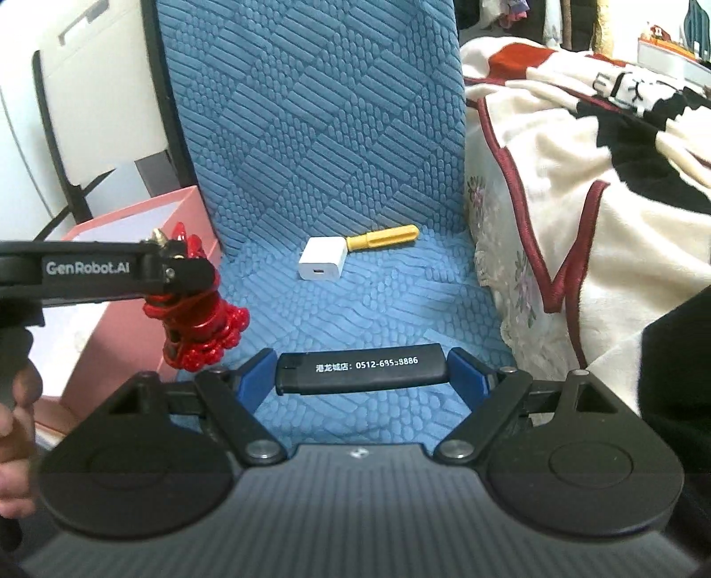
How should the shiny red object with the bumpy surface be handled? Gently, without squeezing hard.
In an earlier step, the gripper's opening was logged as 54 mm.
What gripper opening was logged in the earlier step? The logged gripper opening was 54 mm.
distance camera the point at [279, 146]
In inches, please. 15 in
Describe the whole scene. A gripper holds a dark, flat object with white printed text in front of a textured blue cover, where a small white block and a yellow stick-like item lie. On the left are a pink box, a shiny red object and a black arm with a hand near it. A cream, black and red blanket is draped on the right.
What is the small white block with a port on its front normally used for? It looks like a power adapter, which is normally used for charging electronic devices.
